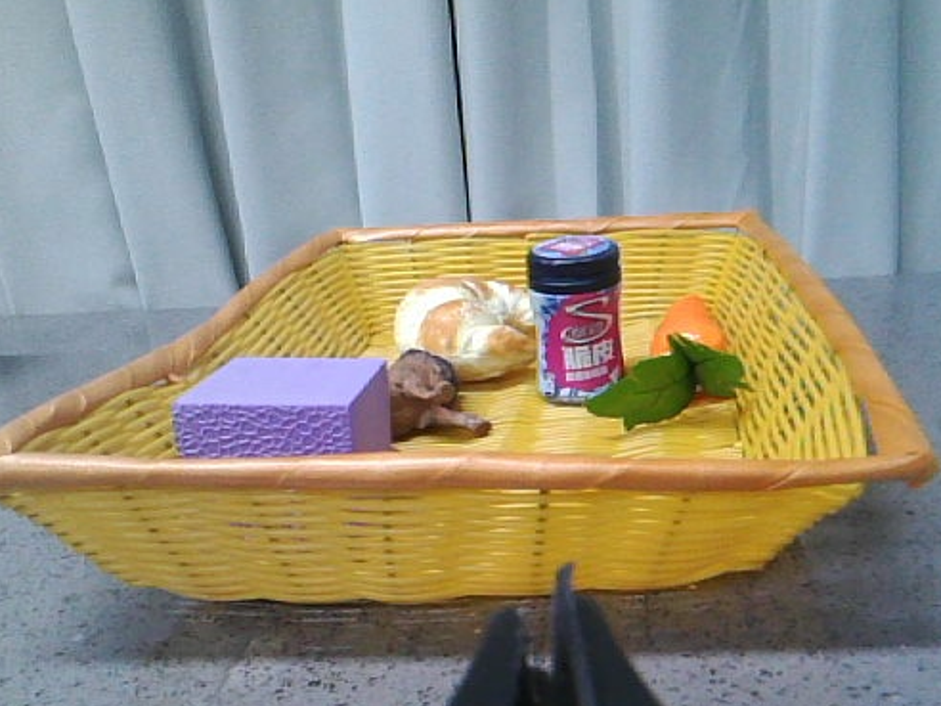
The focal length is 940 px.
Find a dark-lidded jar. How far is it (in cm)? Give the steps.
Pixel: (574, 318)
Edge pixels: (574, 236), (577, 404)
Span in the image = √((577 - 574)² + (404 - 236)²) = 168 px
Actual span ≈ 8.6 cm
Distance from the camera = focal length × actual span / span in the image = 940 × 8.6 / 168 = 48.1 cm
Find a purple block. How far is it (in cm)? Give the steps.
Pixel: (282, 404)
Edge pixels: (173, 408), (389, 408)
Span in the image = 389 - 173 = 216 px
Actual span ≈ 7.5 cm
Distance from the camera = focal length × actual span / span in the image = 940 × 7.5 / 216 = 32.6 cm
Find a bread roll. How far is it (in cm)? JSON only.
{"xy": [469, 328], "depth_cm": 50.4}
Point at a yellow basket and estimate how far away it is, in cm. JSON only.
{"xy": [442, 517], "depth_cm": 27.3}
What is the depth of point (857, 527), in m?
0.36
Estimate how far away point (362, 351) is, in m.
0.58
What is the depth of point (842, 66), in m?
0.69
